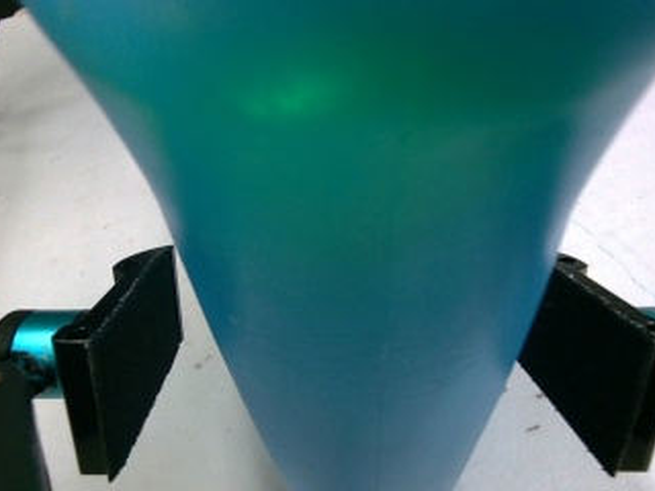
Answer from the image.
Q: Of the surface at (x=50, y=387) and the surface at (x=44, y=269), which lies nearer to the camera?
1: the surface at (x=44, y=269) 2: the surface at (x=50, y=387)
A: 2
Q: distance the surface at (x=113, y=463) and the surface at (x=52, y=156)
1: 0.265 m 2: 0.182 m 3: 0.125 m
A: 1
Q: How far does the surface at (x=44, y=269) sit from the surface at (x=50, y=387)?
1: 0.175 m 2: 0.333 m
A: 1
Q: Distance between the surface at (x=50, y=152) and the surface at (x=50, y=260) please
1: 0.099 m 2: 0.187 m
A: 1
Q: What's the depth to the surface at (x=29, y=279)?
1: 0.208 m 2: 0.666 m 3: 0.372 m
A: 1
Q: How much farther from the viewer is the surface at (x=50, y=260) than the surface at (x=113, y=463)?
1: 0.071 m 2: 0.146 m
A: 2
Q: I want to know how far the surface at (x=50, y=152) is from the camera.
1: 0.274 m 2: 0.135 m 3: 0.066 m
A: 1
